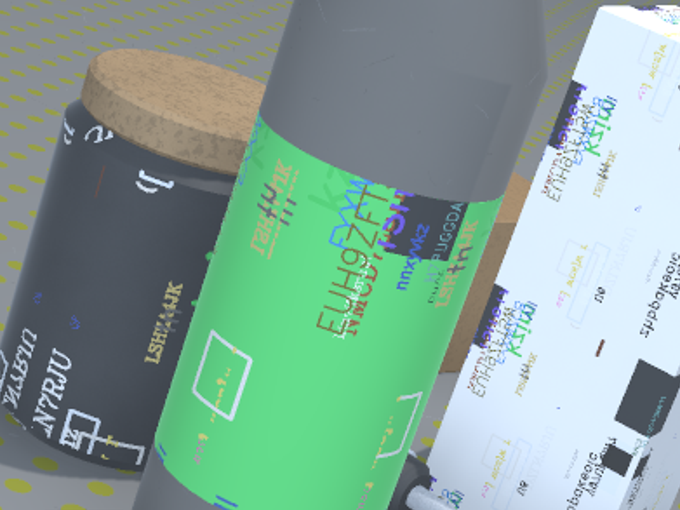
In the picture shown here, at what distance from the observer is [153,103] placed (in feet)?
1.922

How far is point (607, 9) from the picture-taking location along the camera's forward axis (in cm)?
62.0

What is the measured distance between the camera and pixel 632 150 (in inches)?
24.46

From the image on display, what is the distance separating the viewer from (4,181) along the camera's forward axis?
33.56 inches

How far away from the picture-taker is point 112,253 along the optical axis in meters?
0.595

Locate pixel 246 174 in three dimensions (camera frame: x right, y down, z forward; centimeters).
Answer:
(-2.7, -2.3, 52.7)

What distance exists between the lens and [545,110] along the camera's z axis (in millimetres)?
1362

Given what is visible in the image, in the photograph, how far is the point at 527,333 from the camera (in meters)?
0.650

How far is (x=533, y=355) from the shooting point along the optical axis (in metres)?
0.650

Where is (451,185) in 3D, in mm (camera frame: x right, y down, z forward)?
(31, -19, 505)

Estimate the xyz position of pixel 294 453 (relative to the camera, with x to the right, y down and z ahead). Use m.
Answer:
(-0.013, 0.057, 0.527)

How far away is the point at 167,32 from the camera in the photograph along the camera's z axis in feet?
3.991
